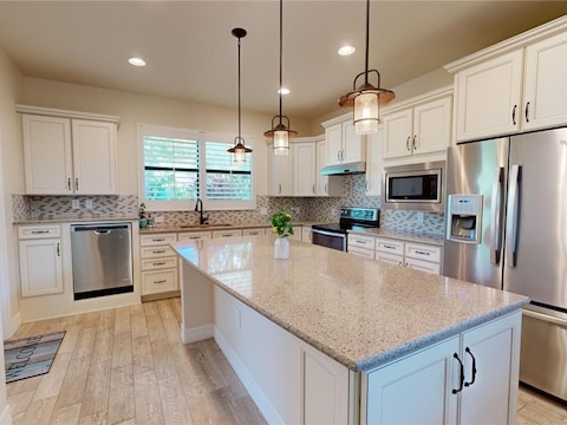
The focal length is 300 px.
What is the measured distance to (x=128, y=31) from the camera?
2537 mm

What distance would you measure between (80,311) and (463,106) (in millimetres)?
4412

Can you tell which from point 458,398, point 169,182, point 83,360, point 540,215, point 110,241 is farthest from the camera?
point 169,182

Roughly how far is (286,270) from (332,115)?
12.8ft

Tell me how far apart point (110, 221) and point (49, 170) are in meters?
0.89

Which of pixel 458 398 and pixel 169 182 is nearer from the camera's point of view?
pixel 458 398

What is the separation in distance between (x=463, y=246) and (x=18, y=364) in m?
3.68

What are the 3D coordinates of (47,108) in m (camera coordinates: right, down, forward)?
(-2.77, -1.23, 3.41)

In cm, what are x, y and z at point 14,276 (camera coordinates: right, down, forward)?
(-276, 66, 296)

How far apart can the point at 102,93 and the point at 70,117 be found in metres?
0.62

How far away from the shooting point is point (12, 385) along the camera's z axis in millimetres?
2045

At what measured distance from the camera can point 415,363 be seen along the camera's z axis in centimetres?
101

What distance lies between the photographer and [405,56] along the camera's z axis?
10.1ft

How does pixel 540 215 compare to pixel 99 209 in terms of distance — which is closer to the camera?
pixel 540 215

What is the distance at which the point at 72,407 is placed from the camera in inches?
73.2

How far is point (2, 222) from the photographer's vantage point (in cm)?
270

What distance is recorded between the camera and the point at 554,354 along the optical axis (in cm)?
201

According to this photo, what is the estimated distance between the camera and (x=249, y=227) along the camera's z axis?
4.40 meters

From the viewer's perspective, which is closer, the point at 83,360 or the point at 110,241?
the point at 83,360

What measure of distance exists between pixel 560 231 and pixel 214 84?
359 centimetres

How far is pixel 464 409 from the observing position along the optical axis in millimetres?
1187

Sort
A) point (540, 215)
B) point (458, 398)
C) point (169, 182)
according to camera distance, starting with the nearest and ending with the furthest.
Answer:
1. point (458, 398)
2. point (540, 215)
3. point (169, 182)

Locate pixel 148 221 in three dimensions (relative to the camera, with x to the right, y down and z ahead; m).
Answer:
(-1.88, 0.12, 4.08)
